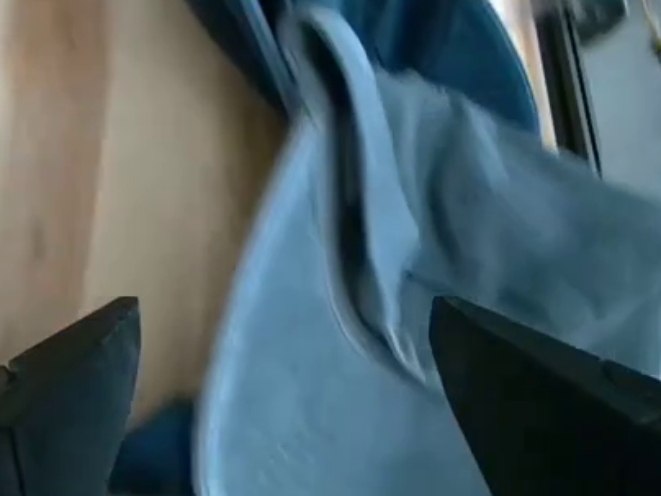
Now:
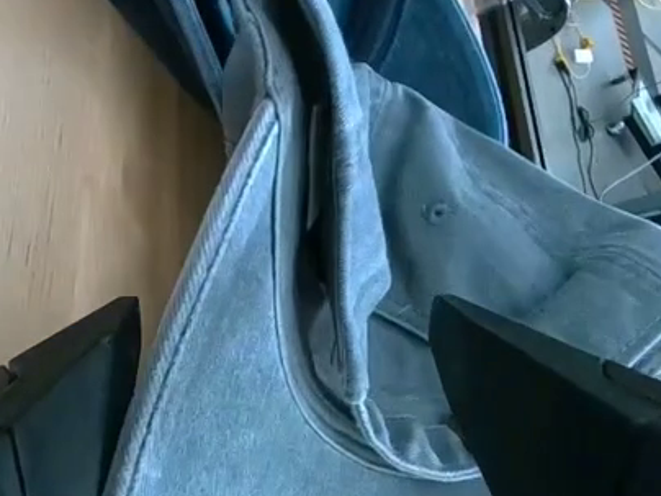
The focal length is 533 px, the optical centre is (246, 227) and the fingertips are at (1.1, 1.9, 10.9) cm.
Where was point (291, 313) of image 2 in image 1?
[337, 269]
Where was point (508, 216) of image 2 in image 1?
[534, 200]
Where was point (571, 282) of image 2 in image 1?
[590, 248]
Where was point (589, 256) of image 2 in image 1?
[607, 229]
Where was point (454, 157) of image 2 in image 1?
[494, 152]
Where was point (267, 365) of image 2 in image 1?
[319, 303]
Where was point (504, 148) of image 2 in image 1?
[545, 143]
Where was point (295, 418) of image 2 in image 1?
[340, 340]
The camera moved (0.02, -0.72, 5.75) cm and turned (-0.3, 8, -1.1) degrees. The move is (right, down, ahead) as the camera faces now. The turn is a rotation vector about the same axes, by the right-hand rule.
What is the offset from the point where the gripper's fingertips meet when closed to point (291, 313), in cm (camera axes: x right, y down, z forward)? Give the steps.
Same point in image 1: (337, 269)
Lens distortion: small
Without the rotation = (337, 269) rotated by (0.3, -8, 1.1) degrees = (261, 267)
Shift in y = 267 - 313 = -46 px
Pixels from centre = 267 - 227 = 40 px
Depth = (focal length * move down - pixels from centre * move ahead) / shift = (533 * (-0.72) - 40 * 5.75) / (-46) = (-383.76 - 230) / (-46) = -613.76 / (-46) = 13.3 cm
Right of the camera = (x - centre x) * depth / focal length = (291 - 246) * 13.3 / 533 = 1.1 cm
Down from the camera = (y - centre y) * depth / focal length = (313 - 227) * 13.3 / 533 = 2.1 cm
From the fingertips = (right, down, depth) - fingertips = (1.1, 2.1, 13.3) - (1.1, 1.9, 10.9) = (0.0, 0.2, 2.4) cm
Would closing now pinch that exact spot? no
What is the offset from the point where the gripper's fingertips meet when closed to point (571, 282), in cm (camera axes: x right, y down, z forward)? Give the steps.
Same point in image 1: (590, 248)
Lens distortion: small
Without the rotation = (590, 248) rotated by (0.3, -8, 1.1) degrees = (492, 249)
Shift in x = 492 - 571 = -79 px
Pixels from centre = 492 - 246 = 246 px
Depth = (focal length * move right - pixels from centre * move ahead) / shift = (533 * 0.02 - 246 * 5.75) / (-79) = (10.66 - 1414.5) / (-79) = -1403.84 / (-79) = 17.8 cm
Right of the camera = (x - centre x) * depth / focal length = (571 - 246) * 17.8 / 533 = 10.9 cm
Down from the camera = (y - centre y) * depth / focal length = (282 - 227) * 17.8 / 533 = 1.8 cm
From the fingertips = (right, down, depth) - fingertips = (10.9, 1.8, 17.8) - (1.1, 1.9, 10.9) = (9.8, -0.1, 6.9) cm
Would closing now pinch that exact spot? no
